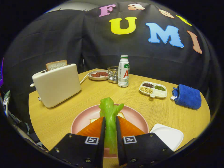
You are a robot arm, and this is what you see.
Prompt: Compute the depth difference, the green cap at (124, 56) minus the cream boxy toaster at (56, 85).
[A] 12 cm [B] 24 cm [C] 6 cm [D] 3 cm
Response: A

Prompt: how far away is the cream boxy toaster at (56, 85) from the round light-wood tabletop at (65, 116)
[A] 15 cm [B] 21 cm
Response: A

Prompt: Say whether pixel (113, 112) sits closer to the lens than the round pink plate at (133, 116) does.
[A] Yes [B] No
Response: A

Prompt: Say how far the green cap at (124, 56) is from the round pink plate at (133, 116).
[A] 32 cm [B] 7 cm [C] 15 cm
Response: A

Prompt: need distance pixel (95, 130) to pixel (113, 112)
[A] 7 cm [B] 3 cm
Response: A

